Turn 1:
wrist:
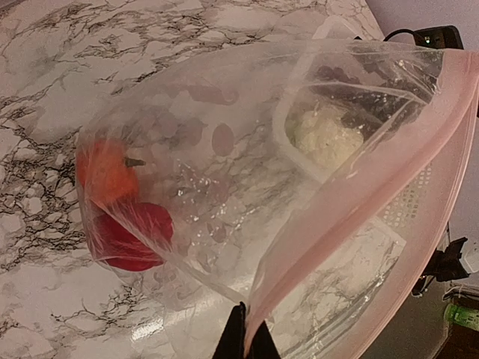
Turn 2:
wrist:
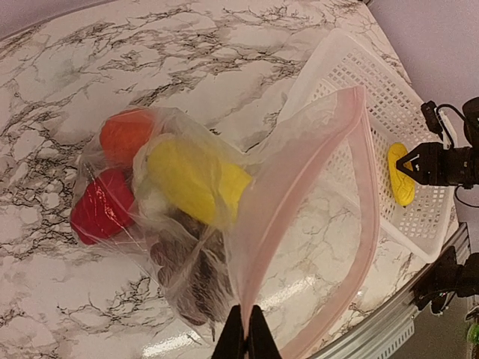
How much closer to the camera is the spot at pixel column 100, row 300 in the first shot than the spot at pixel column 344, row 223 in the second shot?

13.0 cm.

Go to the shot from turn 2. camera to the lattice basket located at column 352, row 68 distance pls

Approximately 39.0 cm.

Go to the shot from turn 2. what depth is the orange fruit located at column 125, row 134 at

Approximately 24.6 cm.

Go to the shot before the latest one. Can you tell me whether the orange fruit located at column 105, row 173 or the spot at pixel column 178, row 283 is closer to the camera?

The orange fruit located at column 105, row 173.

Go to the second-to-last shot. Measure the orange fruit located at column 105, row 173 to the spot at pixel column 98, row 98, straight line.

Approximately 10.4 cm.

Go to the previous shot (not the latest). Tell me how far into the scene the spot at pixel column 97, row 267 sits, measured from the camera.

Approximately 26.8 cm.

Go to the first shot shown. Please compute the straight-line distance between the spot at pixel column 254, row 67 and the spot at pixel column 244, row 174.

Approximately 17.4 cm.

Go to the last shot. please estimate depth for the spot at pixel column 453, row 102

Approximately 47.6 cm.

